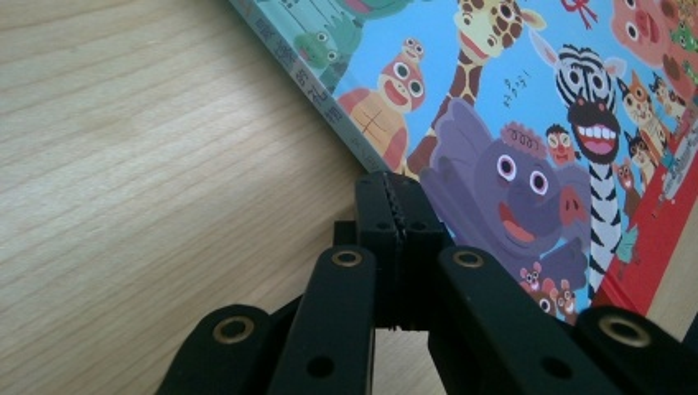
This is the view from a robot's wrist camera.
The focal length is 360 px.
Straight-line distance, the surface at (302, 125) to the animal book at (525, 114)? I need it in inches.
=> 3.5
The surface at (53, 55) and the surface at (180, 104): distance? I need it in inches.
=> 1.2
Is it the case that the animal book at (525, 114) lies farther from the camera than the surface at (512, 283)?
=> yes
What's the distance from my viewpoint to the surface at (53, 55)? I need it in inches.
=> 3.6
Identify the one closer to the camera: the surface at (50, 302) or the surface at (302, 125).
=> surface at (50, 302)
